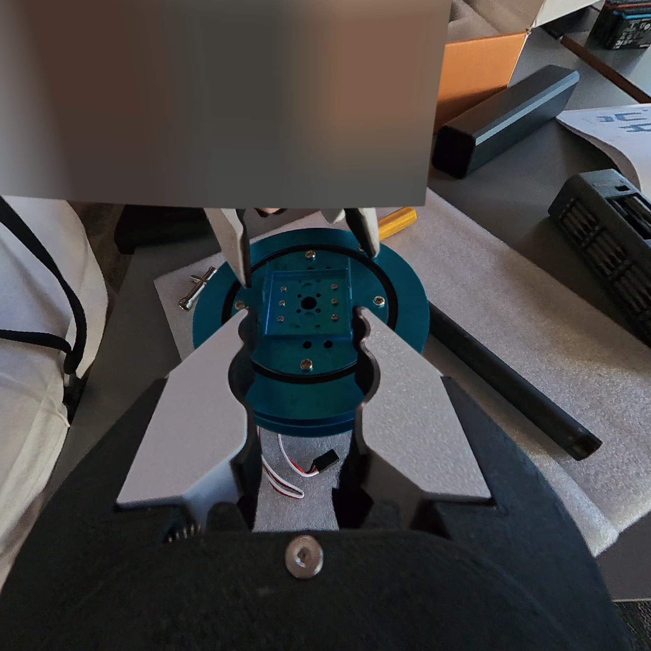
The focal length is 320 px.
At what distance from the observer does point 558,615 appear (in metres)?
0.047

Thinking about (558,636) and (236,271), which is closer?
(558,636)

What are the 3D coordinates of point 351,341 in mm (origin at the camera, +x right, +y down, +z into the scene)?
(12, 8, 151)

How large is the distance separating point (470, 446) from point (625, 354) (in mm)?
221

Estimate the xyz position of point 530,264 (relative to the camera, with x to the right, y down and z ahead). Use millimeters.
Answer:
(166, -49, 269)

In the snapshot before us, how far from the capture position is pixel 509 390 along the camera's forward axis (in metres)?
0.195

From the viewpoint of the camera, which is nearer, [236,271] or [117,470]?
[117,470]

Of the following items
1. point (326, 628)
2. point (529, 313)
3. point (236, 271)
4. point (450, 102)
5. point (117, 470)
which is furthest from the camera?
point (450, 102)

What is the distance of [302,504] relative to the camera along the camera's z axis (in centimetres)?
17.7

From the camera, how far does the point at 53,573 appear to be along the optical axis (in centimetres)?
4.8

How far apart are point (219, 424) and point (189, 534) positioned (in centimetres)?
2.3

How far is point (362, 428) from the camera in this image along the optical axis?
0.076 meters

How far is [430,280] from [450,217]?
0.271 feet

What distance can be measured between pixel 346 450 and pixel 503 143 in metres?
0.354

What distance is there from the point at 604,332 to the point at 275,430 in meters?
0.237

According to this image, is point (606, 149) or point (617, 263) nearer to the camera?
point (617, 263)

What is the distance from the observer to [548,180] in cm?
33.6

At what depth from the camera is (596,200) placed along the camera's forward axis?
0.258 meters

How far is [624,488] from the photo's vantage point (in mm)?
176

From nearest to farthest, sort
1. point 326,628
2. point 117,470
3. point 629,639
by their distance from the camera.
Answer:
point 326,628, point 117,470, point 629,639

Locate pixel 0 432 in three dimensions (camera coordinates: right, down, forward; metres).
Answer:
(-0.179, 0.059, 0.162)

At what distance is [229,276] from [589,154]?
405mm

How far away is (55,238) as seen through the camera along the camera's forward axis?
0.718ft
